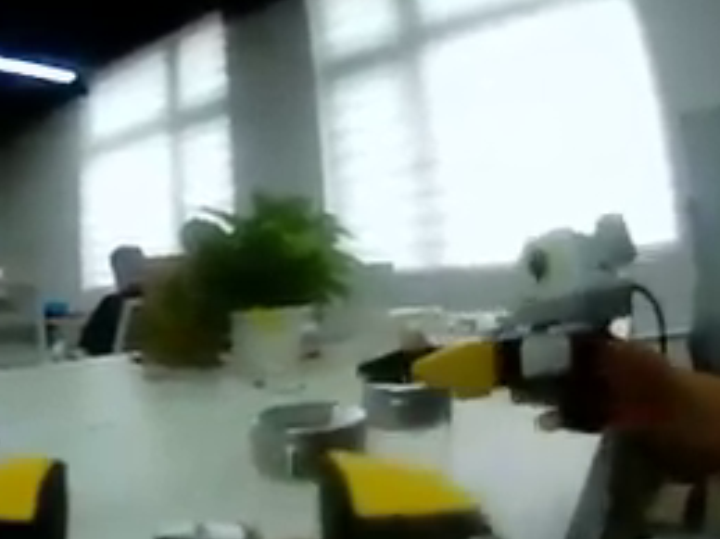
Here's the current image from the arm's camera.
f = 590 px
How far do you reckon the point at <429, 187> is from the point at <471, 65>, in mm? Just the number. 619
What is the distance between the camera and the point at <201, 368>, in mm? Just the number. 1224
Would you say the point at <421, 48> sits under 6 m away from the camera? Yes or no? yes
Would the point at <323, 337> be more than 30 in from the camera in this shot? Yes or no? yes
